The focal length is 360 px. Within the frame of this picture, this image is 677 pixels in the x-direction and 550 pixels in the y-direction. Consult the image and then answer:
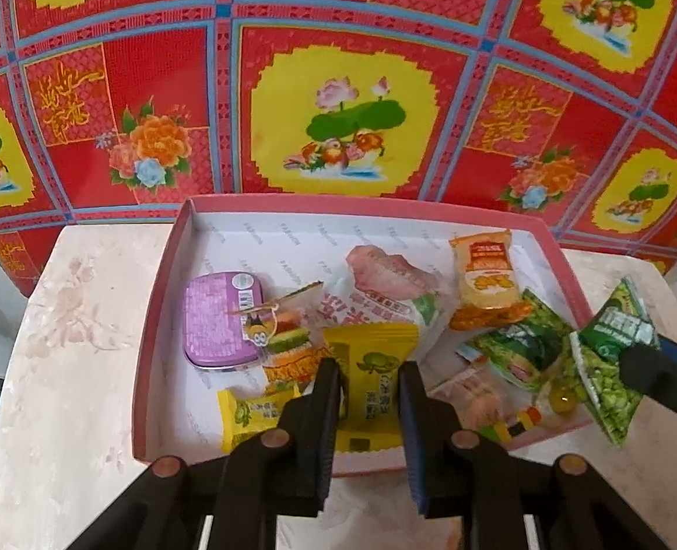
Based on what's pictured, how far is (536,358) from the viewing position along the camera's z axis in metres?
0.19

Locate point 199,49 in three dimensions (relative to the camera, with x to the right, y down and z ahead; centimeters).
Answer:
(-7.8, -12.2, 15.6)

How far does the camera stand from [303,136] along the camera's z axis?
210 millimetres

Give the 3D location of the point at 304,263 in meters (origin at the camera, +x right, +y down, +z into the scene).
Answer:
(-0.023, -0.008, 0.241)

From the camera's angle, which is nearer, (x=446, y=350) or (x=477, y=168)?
(x=446, y=350)

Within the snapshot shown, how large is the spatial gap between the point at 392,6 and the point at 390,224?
155 mm

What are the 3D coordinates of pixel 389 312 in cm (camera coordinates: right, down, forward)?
(2.7, 2.0, 19.2)

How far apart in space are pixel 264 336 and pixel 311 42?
6.14 inches

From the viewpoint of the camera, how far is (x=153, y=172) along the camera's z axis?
0.22 metres

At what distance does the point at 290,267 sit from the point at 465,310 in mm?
116

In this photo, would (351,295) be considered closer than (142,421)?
No

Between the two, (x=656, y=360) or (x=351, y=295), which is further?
(x=351, y=295)

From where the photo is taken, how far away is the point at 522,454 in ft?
0.57

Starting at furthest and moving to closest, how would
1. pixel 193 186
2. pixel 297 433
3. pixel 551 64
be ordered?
1. pixel 193 186
2. pixel 551 64
3. pixel 297 433

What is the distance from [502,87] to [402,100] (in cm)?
6.6

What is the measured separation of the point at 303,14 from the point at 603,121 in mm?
222

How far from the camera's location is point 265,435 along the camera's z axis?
0.08m

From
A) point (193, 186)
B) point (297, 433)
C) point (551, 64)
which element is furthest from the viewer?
point (193, 186)

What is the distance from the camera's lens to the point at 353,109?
7.78 inches

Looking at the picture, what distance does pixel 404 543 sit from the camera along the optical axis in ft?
0.46

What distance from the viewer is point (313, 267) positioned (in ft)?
0.78

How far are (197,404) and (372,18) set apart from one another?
224mm

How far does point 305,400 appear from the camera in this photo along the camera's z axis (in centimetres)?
10.0
